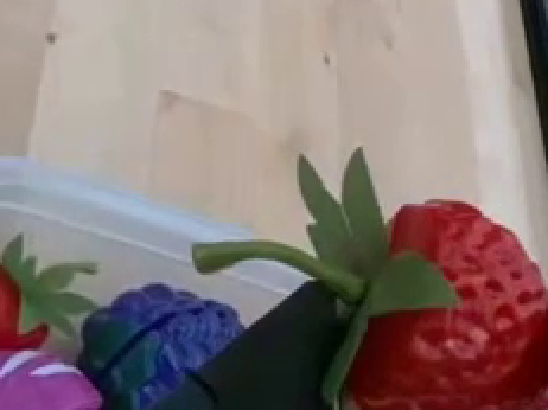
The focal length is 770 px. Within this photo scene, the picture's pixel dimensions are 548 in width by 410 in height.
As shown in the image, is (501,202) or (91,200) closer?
(91,200)

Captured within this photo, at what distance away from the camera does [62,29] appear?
1.030 ft

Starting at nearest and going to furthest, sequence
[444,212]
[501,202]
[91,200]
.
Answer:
[444,212] → [91,200] → [501,202]

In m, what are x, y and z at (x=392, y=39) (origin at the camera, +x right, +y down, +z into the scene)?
(0.067, -0.094, 0.425)

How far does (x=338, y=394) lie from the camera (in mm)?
94

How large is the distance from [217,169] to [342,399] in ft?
0.770

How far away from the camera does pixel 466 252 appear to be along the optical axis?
95mm

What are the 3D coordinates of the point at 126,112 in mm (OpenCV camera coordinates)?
(-58, -37, 316)

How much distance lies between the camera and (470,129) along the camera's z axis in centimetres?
43.5

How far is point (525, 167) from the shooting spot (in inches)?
17.72

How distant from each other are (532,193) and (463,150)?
0.190ft

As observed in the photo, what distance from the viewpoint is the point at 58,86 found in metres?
0.304

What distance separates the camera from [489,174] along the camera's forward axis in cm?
43.0

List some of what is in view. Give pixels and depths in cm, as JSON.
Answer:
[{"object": "red toy strawberry", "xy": [451, 318], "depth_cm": 9.0}]

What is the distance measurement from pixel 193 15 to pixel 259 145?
0.067 meters

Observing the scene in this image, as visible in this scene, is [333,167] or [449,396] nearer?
[449,396]

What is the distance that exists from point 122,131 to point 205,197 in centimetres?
4.2

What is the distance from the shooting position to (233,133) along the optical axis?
1.118 feet
